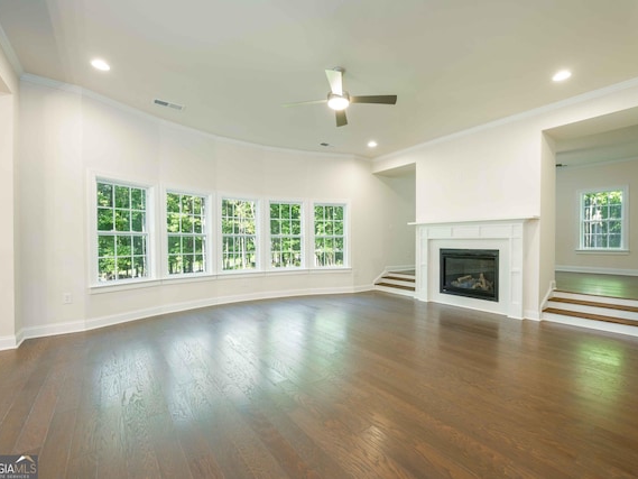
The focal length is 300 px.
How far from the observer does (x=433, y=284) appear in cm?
616

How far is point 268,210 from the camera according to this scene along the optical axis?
21.3 ft

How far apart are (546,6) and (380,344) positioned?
11.9 feet

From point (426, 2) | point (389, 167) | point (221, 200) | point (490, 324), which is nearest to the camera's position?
point (426, 2)

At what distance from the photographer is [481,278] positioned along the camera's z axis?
17.7 feet

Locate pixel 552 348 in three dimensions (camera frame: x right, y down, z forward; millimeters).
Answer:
(2729, 1271, 3448)

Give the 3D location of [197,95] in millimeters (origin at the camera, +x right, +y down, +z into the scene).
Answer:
(-1664, -1979, 4183)

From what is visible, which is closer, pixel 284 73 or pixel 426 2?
pixel 426 2

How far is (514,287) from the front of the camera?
15.9 feet

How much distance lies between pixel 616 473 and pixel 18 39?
19.2ft

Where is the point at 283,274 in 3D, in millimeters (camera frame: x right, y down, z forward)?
(-789, 776, 6710)

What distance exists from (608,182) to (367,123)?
681cm

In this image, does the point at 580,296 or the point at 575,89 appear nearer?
the point at 575,89

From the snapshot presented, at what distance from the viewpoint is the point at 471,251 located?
18.1 ft

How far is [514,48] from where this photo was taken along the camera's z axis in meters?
3.08

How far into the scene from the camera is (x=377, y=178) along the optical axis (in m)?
7.68

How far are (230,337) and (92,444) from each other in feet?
6.77

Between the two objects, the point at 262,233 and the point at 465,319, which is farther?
the point at 262,233

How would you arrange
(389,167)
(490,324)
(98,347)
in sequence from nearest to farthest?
(98,347) → (490,324) → (389,167)

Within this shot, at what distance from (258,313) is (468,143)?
4.92 m

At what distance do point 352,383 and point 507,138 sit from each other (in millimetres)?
4764

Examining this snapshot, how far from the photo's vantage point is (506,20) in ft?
8.81

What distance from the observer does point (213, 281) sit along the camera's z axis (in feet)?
19.1
